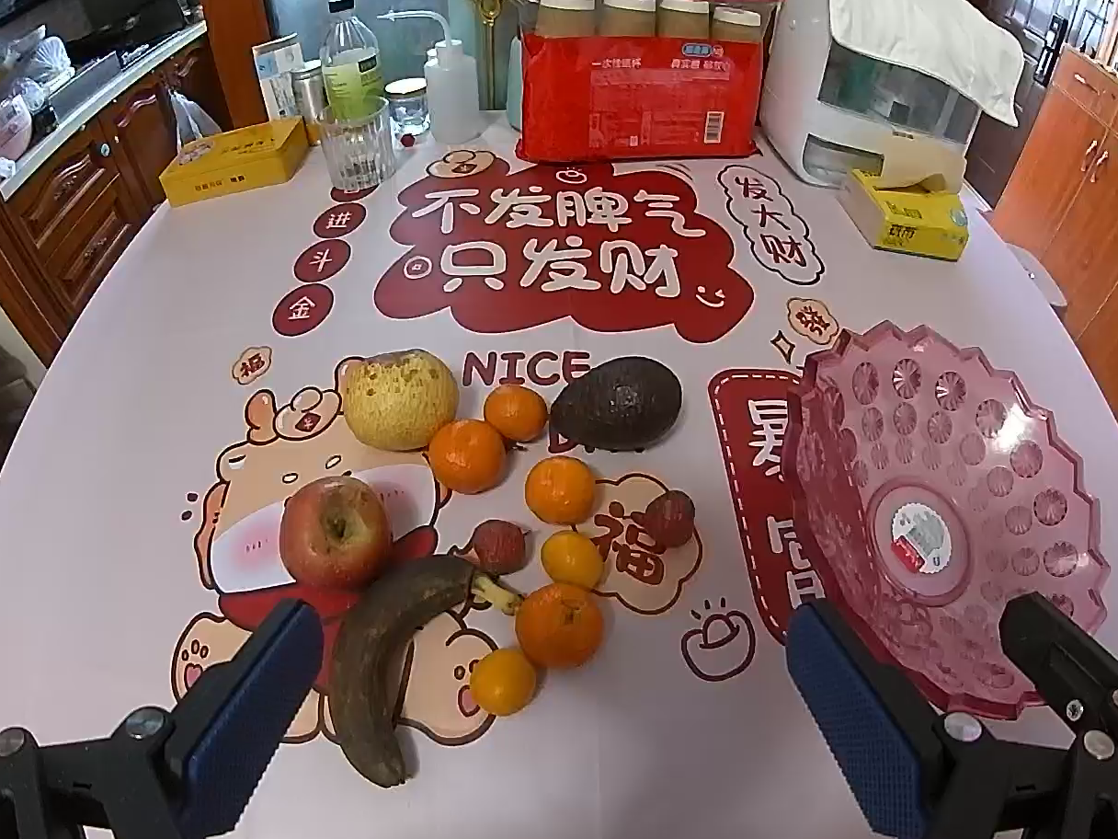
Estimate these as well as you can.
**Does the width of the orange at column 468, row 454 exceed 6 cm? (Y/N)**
N

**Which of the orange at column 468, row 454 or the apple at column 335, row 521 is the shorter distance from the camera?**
It's the apple.

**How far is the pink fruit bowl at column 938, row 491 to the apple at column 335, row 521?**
Roughly 40.2 cm.

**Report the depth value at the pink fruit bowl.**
Approximately 34.3 cm.

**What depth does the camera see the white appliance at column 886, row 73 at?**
The depth is 43.4 cm.

